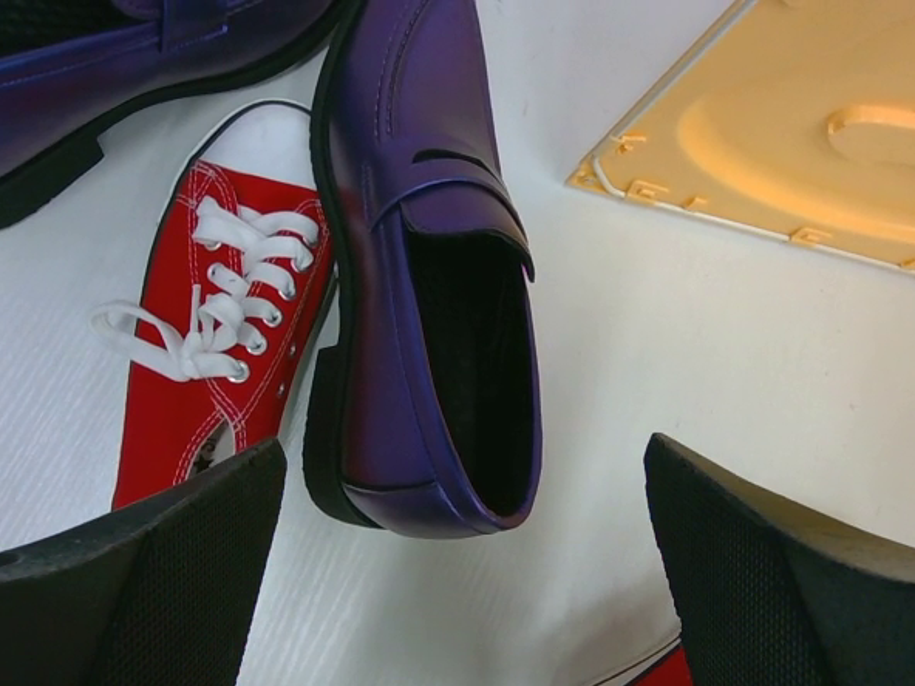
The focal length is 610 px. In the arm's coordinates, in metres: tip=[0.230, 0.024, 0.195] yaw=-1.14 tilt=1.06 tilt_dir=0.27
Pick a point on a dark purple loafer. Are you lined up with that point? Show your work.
Dark purple loafer: pixel (421, 447)
Where the gripper would land if lowered vertically: (403, 457)
Error right in the picture ≈ 0.006 m
Error up in the picture ≈ 0.004 m
Picture right, in the arm's axes = (cos(yaw), sin(yaw)) = (cos(-1.14), sin(-1.14)) = (0.418, -0.909)
Picture up, in the arm's axes = (-sin(yaw), cos(yaw)) = (0.909, 0.418)
Move = error right × picture right + error up × picture up = 0.006 × (0.418, -0.909) + 0.004 × (0.909, 0.418) = (0.006, -0.004) m
New position = tip + move = (0.230, 0.024) + (0.006, -0.004) = (0.236, 0.020) m
Length of the move = √(0.006² + (-0.004)²) = 0.007 m
Lined up (within 0.02 m)? 0.007 < 0.02, so yes
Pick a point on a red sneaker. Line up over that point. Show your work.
Red sneaker: pixel (229, 312)
Where the gripper would land if lowered vertically: (403, 457)
Error right in the picture ≈ -0.067 m
Error up in the picture ≈ 0.057 m
Picture right, in the arm's axes = (cos(yaw), sin(yaw)) = (cos(-1.14), sin(-1.14)) = (0.418, -0.909)
Picture up, in the arm's axes = (-sin(yaw), cos(yaw)) = (0.909, 0.418)
Move = error right × picture right + error up × picture up = -0.067 × (0.418, -0.909) + 0.057 × (0.909, 0.418) = (0.024, 0.085) m
New position = tip + move = (0.230, 0.024) + (0.024, 0.085) = (0.254, 0.109) m
Length of the move = √(0.024² + 0.085²) = 0.088 m
Already lined up (within 0.02 m)? 0.088 ≥ 0.02, so no
